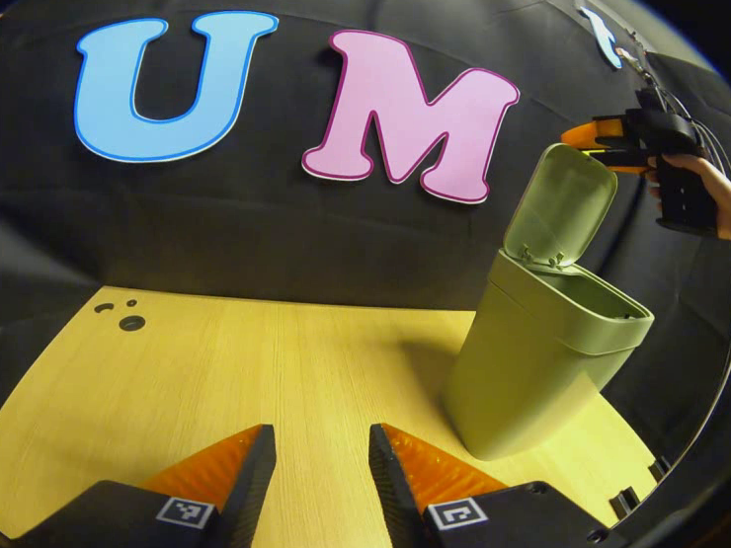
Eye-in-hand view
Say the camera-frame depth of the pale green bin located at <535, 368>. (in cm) 30.0 cm
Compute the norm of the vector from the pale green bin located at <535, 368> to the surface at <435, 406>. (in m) 0.206 m
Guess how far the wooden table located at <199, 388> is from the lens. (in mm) 382 mm
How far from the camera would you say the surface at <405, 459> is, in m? 0.103 m
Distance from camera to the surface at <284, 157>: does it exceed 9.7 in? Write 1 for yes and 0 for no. 1
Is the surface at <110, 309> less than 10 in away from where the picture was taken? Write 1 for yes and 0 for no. 0
